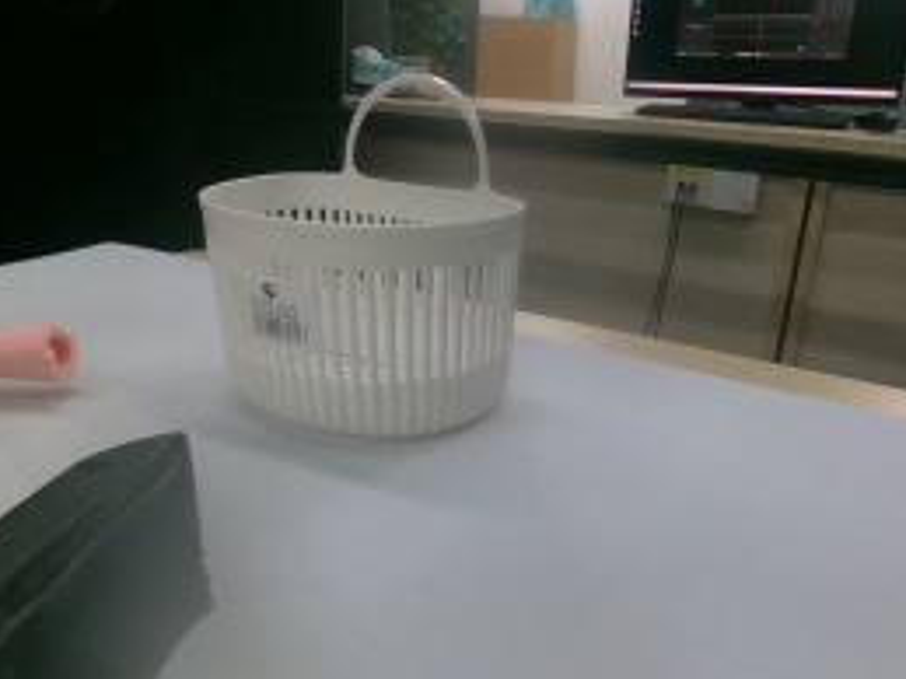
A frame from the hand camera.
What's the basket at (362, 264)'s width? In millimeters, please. 139 mm.
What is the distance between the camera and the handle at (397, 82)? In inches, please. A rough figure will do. 15 in.
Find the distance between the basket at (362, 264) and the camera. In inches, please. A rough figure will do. 12 in.
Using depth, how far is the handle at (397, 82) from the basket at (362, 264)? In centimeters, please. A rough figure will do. 13 cm.
